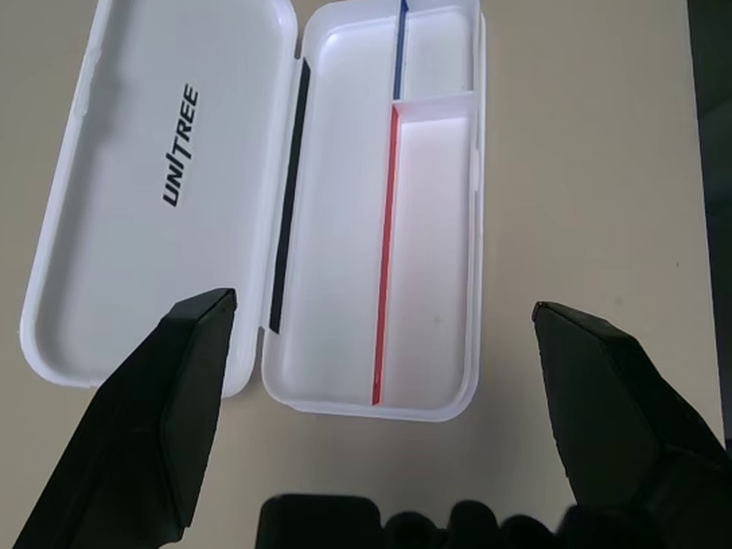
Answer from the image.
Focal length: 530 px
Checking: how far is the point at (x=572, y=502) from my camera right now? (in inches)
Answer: It's about 7.1 inches away.
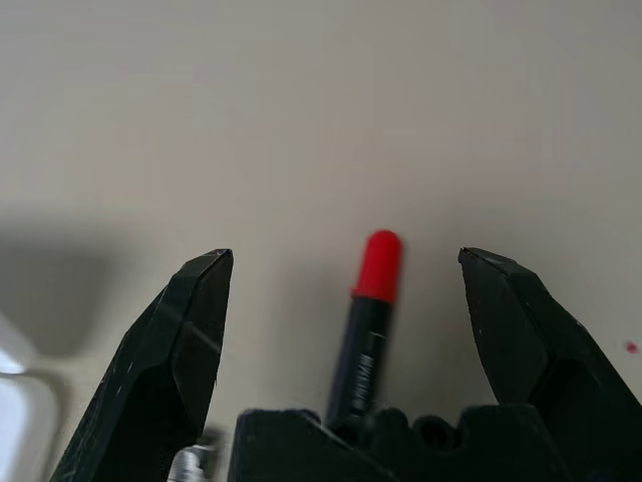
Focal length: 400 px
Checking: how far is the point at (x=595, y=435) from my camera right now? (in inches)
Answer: It's about 2.8 inches away.
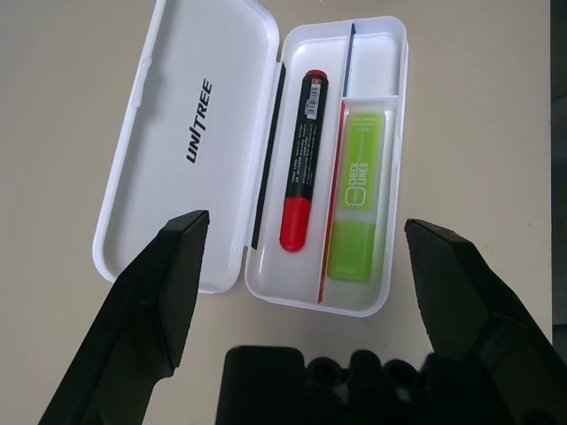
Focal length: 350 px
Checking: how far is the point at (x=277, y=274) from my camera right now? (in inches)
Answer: It's about 8.8 inches away.
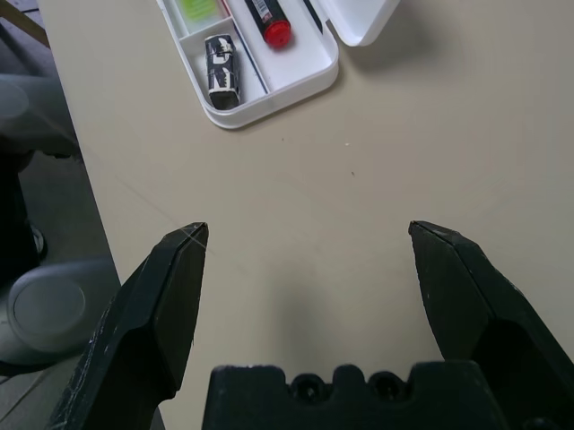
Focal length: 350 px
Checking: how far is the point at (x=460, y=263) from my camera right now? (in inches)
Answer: It's about 3.6 inches away.
